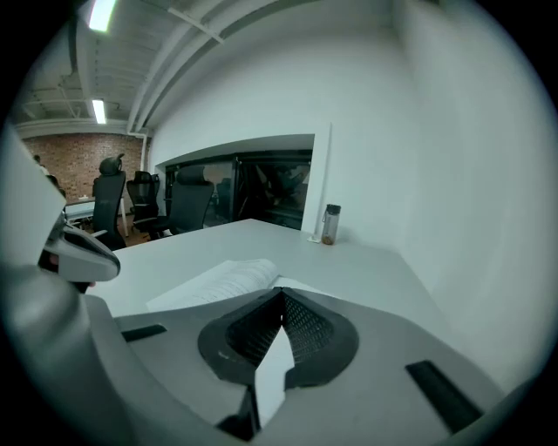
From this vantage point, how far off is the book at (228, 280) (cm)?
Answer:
25.7
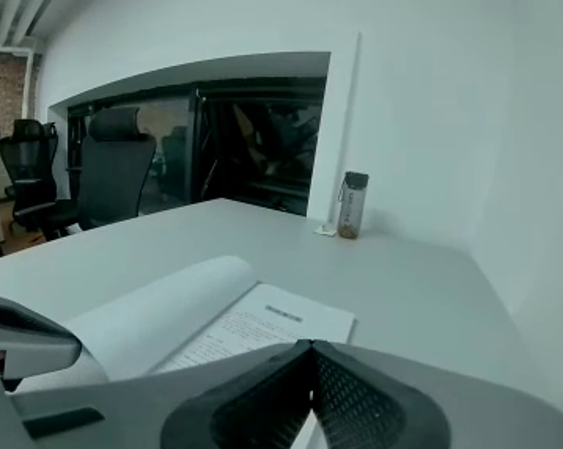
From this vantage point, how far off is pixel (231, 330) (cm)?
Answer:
29.2
